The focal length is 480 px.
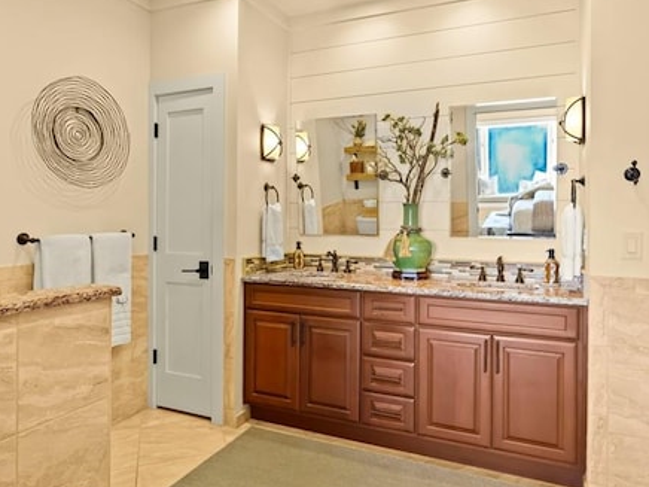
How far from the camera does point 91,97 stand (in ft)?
9.68

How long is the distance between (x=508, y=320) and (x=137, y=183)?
98.9 inches

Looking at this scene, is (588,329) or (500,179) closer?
(588,329)

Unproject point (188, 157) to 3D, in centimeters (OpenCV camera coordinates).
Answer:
(-92, -59, 327)

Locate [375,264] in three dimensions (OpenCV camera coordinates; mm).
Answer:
(373, 145, 3434)

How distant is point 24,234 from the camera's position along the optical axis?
263 cm

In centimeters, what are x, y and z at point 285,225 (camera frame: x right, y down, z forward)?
(-30, -14, 369)

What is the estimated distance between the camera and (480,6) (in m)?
3.05

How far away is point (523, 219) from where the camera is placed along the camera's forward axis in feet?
9.79

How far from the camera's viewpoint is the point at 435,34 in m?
3.19

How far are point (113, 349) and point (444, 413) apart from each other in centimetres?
209

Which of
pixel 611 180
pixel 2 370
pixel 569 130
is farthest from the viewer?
pixel 569 130

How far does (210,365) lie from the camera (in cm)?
321

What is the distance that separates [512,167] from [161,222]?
7.85ft

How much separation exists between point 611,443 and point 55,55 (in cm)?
354

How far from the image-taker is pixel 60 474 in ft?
4.94

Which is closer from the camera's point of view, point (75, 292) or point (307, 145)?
point (75, 292)

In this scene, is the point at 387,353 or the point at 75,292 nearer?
the point at 75,292

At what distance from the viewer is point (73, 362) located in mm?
1513

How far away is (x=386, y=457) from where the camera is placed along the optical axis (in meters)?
2.75

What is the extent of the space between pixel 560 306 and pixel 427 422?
973 mm

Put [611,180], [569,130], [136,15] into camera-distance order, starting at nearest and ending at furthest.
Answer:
[611,180]
[569,130]
[136,15]

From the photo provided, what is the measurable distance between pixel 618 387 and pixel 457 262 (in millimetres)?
1215
